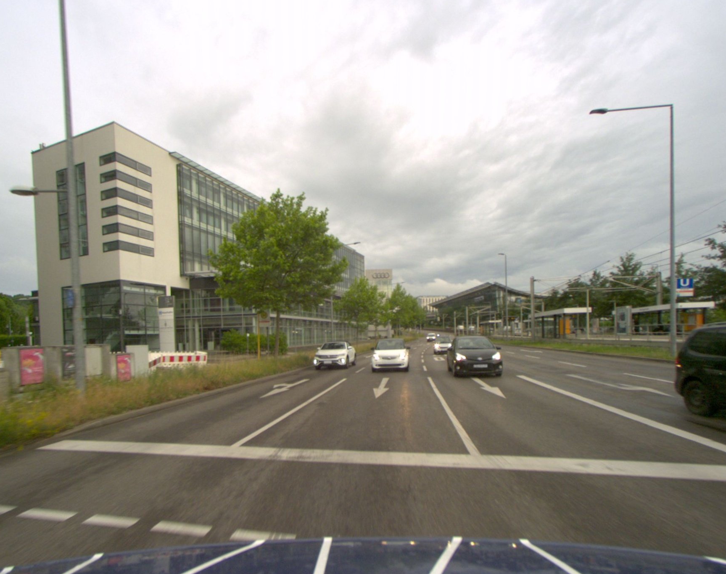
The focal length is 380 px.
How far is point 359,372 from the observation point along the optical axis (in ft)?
60.0

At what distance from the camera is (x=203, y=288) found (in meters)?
45.0

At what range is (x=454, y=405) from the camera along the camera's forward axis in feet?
30.0

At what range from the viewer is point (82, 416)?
6797 millimetres

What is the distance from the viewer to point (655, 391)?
10.7 metres

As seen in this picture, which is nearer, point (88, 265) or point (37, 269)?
point (88, 265)

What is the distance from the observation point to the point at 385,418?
7818 mm

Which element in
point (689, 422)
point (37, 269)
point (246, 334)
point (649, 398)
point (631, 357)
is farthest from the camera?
point (37, 269)

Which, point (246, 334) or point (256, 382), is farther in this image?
point (246, 334)

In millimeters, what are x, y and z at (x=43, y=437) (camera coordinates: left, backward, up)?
(5427, -5706, -2511)

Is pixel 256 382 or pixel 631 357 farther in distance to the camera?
pixel 631 357

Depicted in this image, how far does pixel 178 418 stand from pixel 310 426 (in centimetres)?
328

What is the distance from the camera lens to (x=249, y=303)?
23092mm

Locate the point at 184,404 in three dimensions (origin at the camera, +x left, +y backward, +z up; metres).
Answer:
(4.72, -9.32, -3.04)

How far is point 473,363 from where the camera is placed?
13.9m

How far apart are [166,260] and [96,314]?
927cm

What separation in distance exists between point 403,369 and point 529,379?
554cm

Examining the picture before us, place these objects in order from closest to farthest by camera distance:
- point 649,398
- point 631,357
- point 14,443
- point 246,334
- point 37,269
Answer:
point 14,443 → point 649,398 → point 631,357 → point 246,334 → point 37,269

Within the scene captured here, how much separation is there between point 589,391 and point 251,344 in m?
32.6

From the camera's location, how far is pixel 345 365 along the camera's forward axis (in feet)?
67.8

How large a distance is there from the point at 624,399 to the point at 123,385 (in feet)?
42.0

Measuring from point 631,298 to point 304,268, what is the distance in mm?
67377

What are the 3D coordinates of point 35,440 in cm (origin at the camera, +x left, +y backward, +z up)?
(543, -554, -249)
